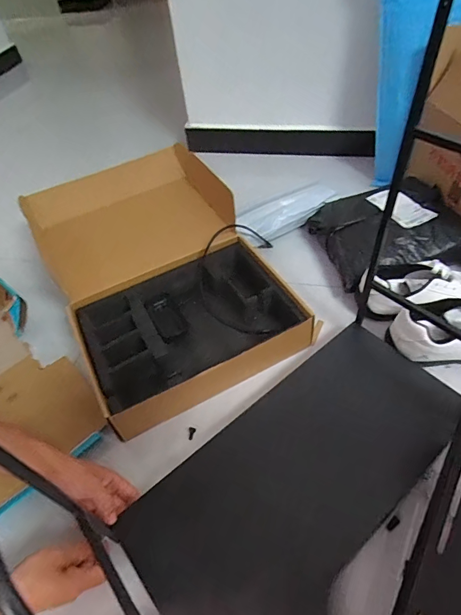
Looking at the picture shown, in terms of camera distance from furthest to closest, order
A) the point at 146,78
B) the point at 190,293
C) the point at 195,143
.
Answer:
the point at 146,78, the point at 195,143, the point at 190,293

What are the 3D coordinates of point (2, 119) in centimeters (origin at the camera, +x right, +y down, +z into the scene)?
(-83.8, -69.0, 145.9)

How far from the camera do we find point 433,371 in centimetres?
66.9

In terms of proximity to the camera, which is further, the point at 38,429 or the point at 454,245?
the point at 454,245

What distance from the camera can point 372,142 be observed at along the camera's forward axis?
41.42 inches

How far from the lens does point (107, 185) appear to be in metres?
0.897

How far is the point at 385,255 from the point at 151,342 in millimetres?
464

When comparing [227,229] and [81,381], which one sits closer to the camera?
[81,381]

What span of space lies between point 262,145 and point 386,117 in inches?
13.14

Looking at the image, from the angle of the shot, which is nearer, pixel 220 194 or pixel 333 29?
pixel 220 194

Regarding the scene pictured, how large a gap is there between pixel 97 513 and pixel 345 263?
586mm

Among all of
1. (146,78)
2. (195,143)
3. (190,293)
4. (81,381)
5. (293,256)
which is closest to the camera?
(81,381)

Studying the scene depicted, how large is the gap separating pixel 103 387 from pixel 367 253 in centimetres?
52.6

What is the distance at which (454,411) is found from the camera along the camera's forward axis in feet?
1.872

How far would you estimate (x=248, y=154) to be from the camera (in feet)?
3.824

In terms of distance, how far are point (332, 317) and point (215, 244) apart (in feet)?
0.894

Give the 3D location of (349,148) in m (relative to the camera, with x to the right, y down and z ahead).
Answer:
(0.326, -0.435, 1.088)

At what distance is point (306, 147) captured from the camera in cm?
112.0

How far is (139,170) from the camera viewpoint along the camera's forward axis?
915 mm

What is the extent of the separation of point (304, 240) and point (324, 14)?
51.9 centimetres

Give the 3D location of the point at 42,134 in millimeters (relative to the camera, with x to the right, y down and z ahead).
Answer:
(-711, -654, 1504)

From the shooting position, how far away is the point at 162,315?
2.445 feet

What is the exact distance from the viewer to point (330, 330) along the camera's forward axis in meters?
0.727
